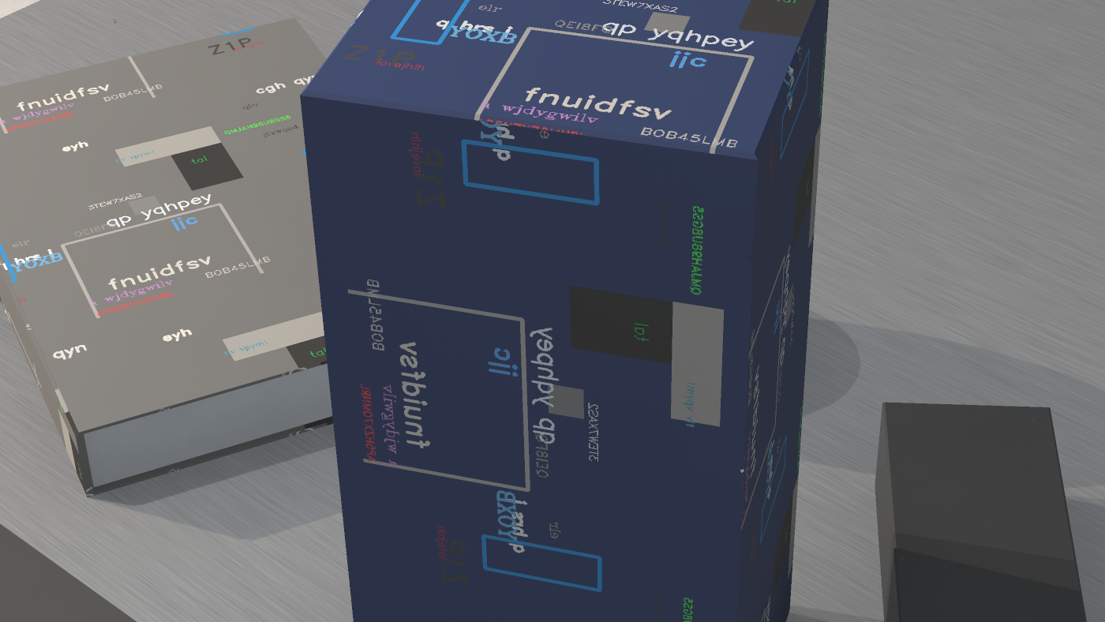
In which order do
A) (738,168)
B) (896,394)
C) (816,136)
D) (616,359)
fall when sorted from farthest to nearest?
(896,394) > (816,136) > (616,359) > (738,168)

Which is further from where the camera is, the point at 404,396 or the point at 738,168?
the point at 404,396

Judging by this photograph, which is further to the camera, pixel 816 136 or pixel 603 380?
pixel 816 136

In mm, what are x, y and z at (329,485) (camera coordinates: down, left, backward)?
(47, 59, -586)

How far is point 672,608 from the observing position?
45.8cm

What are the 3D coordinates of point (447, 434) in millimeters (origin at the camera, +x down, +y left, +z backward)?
(25, 21, -447)

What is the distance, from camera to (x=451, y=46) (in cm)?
41.9

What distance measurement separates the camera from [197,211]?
0.652 metres

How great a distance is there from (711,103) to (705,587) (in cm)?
10.7

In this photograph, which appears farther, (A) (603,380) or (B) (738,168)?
(A) (603,380)

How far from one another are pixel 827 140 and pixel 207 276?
21.4 cm

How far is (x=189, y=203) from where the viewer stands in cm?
65.6

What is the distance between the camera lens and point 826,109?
0.733 m

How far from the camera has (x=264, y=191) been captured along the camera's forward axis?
660mm

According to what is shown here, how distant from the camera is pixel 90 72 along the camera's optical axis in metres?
0.718

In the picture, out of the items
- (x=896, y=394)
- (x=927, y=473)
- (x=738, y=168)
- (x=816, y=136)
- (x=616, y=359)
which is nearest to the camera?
(x=738, y=168)

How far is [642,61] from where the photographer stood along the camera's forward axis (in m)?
0.413

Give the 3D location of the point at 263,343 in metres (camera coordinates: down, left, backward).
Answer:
(0.009, 0.079, -0.600)

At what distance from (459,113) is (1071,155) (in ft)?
1.177

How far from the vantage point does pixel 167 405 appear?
22.82 inches

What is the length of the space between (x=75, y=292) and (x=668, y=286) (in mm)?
263

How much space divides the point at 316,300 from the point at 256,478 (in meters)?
0.056

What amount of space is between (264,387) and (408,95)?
0.667ft
